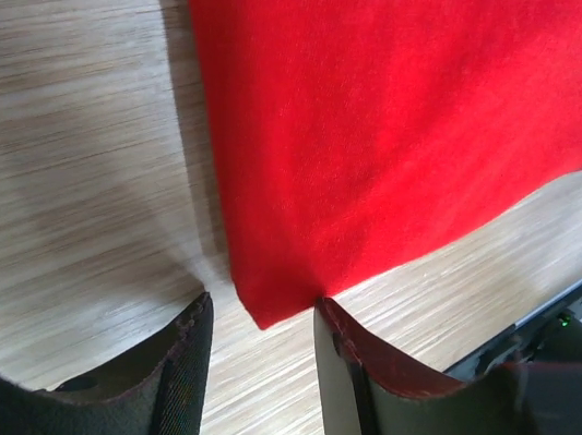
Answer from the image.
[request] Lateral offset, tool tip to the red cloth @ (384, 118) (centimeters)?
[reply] right by 3.7 cm
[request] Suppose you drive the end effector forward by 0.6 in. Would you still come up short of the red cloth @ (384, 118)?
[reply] yep
